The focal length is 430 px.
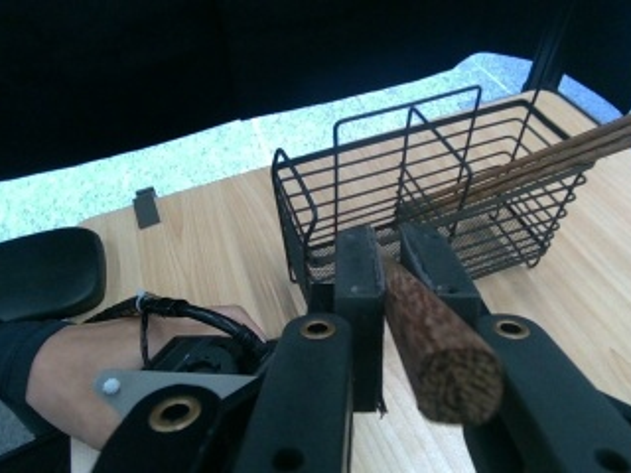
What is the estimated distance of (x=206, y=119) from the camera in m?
1.288

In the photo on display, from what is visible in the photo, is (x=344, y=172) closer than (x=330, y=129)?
Yes

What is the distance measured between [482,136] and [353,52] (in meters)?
0.933

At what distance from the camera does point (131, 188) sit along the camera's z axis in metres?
1.438

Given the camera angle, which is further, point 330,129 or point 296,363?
point 330,129

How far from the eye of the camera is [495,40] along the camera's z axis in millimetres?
1481

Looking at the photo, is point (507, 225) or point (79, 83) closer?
point (507, 225)

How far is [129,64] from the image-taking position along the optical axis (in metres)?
1.072

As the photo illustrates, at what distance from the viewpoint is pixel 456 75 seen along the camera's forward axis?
67.20 inches

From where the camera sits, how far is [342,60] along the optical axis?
1.310 meters

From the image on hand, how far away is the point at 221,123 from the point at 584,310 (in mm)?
1184

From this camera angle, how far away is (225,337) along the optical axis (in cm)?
23.8

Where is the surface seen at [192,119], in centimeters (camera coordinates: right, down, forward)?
(-35.4, -34.1, 127.0)

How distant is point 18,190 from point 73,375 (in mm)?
1505

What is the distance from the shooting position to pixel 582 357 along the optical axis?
310mm

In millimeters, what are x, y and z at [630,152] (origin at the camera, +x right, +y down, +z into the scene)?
(357, -95, 457)

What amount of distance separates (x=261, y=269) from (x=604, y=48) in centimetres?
130.6
